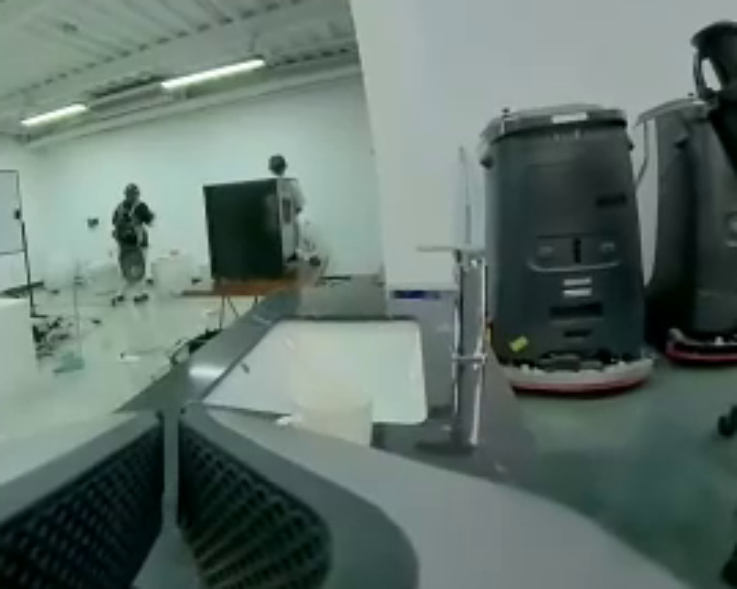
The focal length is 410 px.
Please report the distance between the lens and the basin at (x=335, y=362). Measure in feet. Leave out the unit.

3.0

From the basin at (x=335, y=362), how far is the spot at (x=341, y=428)? Measure in feet. Leave out the unit.

1.8

How far back from the lens is the spot at (x=220, y=138)? Measure in feet. Leave out the unit.

13.7

Distance of the spot at (x=113, y=28) from the lens? Measure in feet. Leave out the unit.

9.0

Find the distance between the spot at (x=352, y=127) and the camera. Measure in feet. Leave out the unit.

14.7

